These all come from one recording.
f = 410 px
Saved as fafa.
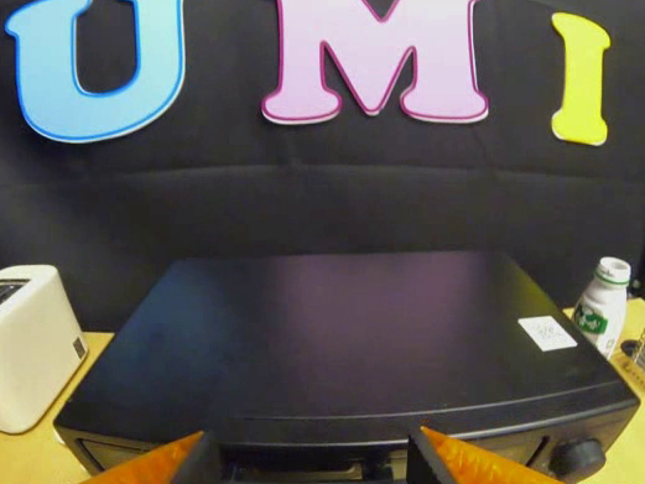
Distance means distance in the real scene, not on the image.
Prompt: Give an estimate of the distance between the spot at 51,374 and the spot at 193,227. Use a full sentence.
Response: Measured in 3D, the distance from the spot at 51,374 to the spot at 193,227 is 342 mm.

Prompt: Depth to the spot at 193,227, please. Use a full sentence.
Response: The depth of the spot at 193,227 is 629 mm.

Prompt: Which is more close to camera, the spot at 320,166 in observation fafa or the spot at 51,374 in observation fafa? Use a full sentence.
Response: Between the spot at 320,166 in observation fafa and the spot at 51,374 in observation fafa, the one more in the foreground is the spot at 51,374 in observation fafa.

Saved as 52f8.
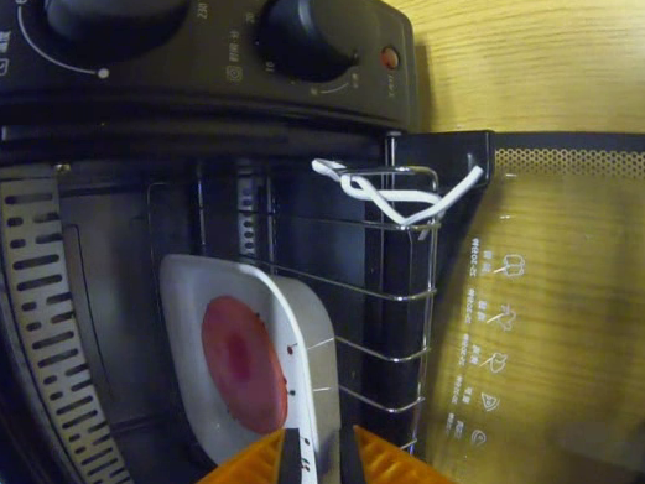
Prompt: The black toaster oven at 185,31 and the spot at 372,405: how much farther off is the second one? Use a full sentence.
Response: Along the optical axis, the spot at 372,405 is offset behind the black toaster oven at 185,31 by 70 mm.

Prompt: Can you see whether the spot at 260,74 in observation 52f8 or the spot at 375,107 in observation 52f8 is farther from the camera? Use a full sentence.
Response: For the spot at 260,74 in observation 52f8 versus the spot at 375,107 in observation 52f8, the deeper object is the spot at 375,107 in observation 52f8.

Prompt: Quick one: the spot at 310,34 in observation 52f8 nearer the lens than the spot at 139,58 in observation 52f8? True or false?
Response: False

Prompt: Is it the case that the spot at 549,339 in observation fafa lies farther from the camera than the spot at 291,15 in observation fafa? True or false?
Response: False

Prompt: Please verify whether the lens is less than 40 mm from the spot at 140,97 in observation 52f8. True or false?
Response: False

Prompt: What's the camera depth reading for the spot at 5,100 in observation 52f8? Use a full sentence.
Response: The scene depth at the spot at 5,100 in observation 52f8 is 66 mm.

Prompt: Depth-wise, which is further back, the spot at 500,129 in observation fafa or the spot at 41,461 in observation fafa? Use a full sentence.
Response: Depth comparison of the spot at 500,129 in observation fafa and the spot at 41,461 in observation fafa: the farther is the spot at 500,129 in observation fafa.

